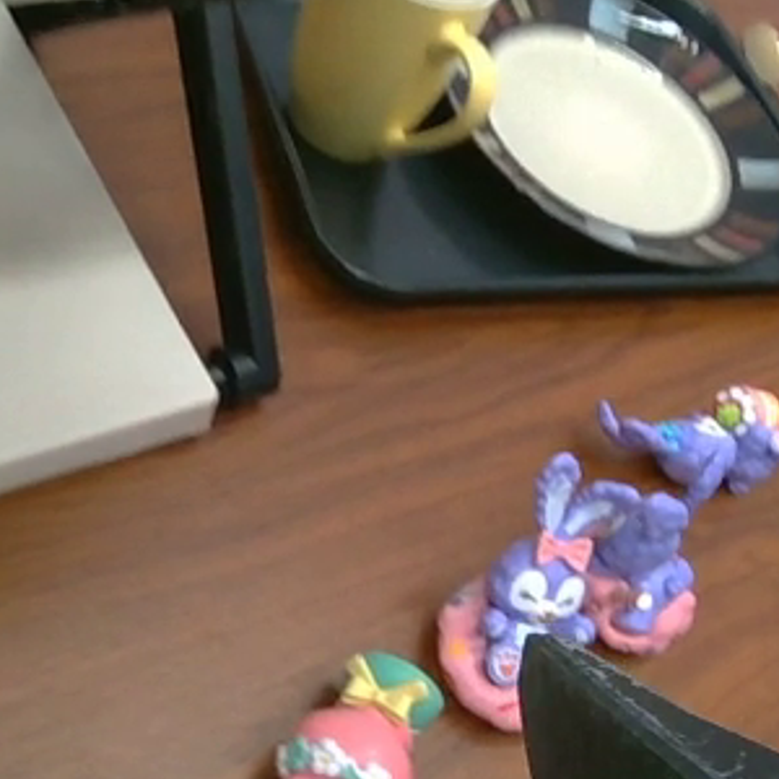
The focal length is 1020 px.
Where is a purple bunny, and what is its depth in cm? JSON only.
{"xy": [536, 582], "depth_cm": 36.4}
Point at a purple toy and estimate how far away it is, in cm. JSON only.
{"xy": [733, 445], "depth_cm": 44.7}
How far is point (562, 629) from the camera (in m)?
0.376
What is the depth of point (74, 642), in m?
0.351
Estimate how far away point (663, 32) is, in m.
0.613
